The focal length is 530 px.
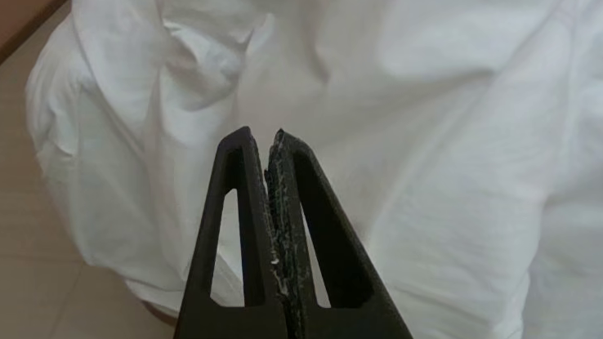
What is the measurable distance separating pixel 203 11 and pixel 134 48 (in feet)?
0.34

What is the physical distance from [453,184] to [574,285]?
14.5 cm

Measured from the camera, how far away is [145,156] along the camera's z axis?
420 millimetres

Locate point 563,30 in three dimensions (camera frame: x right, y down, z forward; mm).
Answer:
(156, -84, 340)

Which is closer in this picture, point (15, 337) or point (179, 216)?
point (179, 216)

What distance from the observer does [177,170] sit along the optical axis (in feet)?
1.30

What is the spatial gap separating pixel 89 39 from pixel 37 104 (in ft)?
0.25

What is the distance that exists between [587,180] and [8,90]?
4.754 ft

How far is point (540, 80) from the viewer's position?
1.072ft

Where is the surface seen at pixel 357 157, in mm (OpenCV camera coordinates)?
(32, -7, 326)

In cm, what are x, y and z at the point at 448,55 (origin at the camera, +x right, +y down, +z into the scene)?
(7.6, -6.0, 29.2)

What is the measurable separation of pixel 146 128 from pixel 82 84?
0.07 m

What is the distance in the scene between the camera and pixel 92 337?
2.673 ft

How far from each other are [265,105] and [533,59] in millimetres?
157

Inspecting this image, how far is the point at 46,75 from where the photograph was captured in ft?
1.46

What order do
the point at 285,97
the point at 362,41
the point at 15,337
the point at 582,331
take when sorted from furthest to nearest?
the point at 15,337 > the point at 582,331 > the point at 285,97 > the point at 362,41

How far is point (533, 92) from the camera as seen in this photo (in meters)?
0.33

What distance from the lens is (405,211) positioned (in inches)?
12.81

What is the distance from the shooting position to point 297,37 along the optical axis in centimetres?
33.0

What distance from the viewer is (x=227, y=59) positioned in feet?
1.24

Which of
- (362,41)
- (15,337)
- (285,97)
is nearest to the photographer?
(362,41)

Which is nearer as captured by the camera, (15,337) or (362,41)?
(362,41)

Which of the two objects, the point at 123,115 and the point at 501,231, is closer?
the point at 501,231
